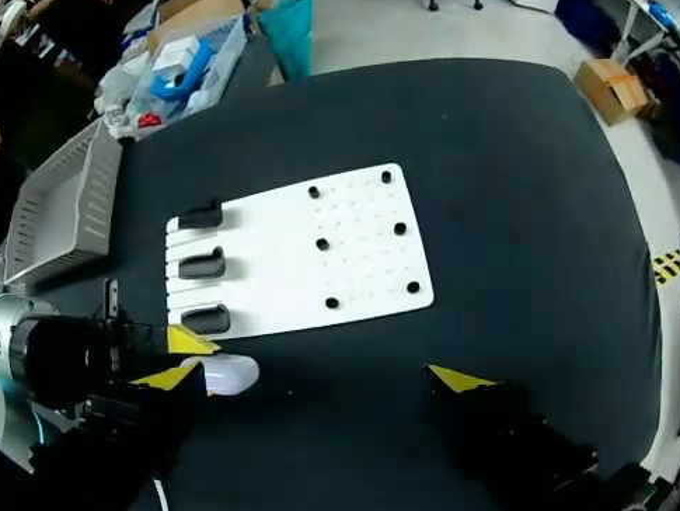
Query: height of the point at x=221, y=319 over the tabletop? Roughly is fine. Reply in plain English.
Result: Its height is 0.04 meters.
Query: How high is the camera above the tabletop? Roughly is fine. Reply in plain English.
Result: It's 0.30 meters up.
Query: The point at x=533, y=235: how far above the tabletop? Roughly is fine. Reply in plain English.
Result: It's 0.00 meters up.
